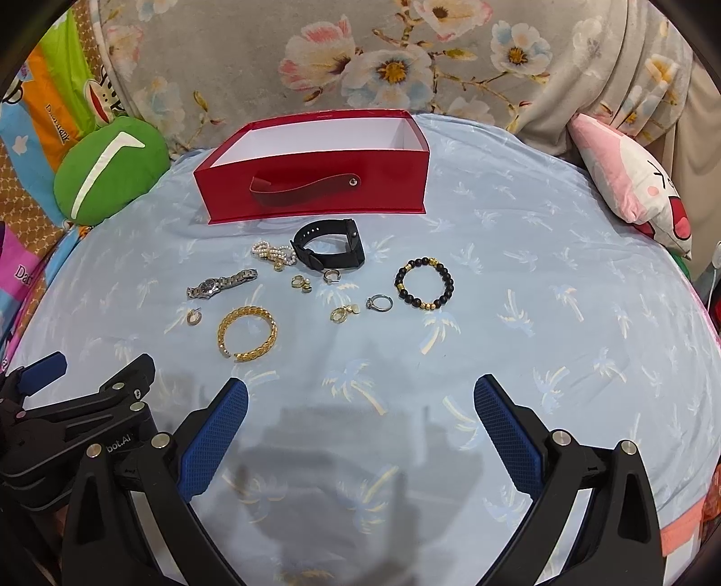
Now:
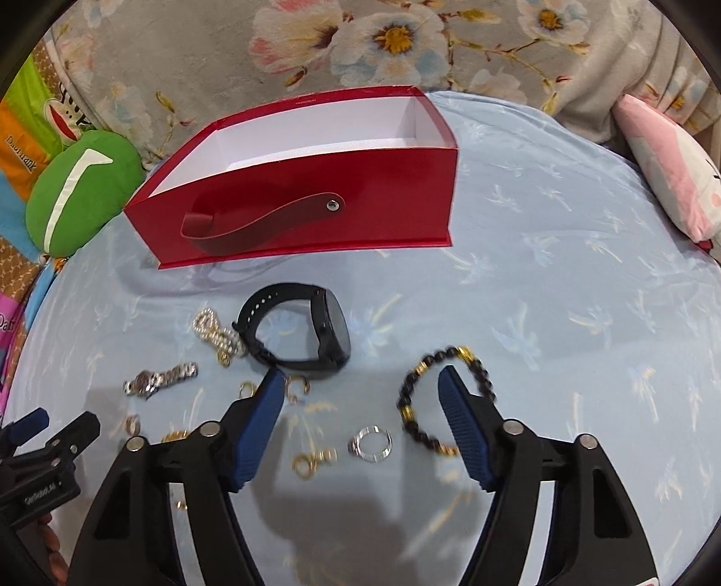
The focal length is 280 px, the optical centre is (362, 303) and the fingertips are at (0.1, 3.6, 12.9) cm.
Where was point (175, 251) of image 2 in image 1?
[227, 210]
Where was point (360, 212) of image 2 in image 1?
[367, 189]
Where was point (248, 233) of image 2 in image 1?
[296, 194]
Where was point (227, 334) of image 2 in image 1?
[280, 253]
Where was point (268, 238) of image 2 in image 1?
[306, 200]
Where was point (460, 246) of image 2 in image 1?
[431, 214]
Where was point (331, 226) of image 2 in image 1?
[348, 198]
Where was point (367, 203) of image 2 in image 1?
[371, 184]
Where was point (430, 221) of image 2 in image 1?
[411, 197]
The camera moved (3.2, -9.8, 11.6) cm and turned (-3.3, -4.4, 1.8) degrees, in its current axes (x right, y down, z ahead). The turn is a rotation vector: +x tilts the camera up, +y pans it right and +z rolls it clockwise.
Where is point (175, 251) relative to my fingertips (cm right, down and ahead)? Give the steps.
Same point in image 1: (227, 210)
Lens distortion: too large to triangulate
Depth by eye ≈ 25.4 cm
Right of the camera ≈ -20.5 cm
Down from the camera ≈ -5.7 cm
Offset = (right, down, depth) − fingertips = (-20.5, -5.7, 25.4) − (0.1, 3.6, 12.9) = (-20.6, -9.3, 12.5) cm
Is that point where the fingertips would close? no
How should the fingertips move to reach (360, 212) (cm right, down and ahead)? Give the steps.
Same point in image 1: (367, 189)
Lens distortion: too large to triangulate
Depth by eye ≈ 21.7 cm
Right of the camera ≈ -0.1 cm
Down from the camera ≈ -7.3 cm
Offset = (right, down, depth) − fingertips = (-0.1, -7.3, 21.7) − (0.1, 3.6, 12.9) = (-0.2, -10.9, 8.8) cm
Is that point where the fingertips would close? no
